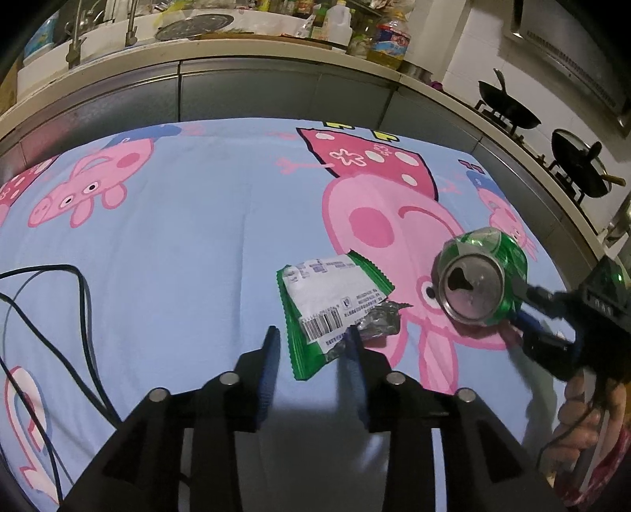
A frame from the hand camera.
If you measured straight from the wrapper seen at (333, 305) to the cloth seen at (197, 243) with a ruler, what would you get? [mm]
Measured point to point, the wrapper seen at (333, 305) and the cloth seen at (197, 243) are 101 millimeters apart.

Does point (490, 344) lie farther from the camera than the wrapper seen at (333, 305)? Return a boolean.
true

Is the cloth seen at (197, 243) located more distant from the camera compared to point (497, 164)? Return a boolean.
false

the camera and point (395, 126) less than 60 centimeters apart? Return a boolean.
false

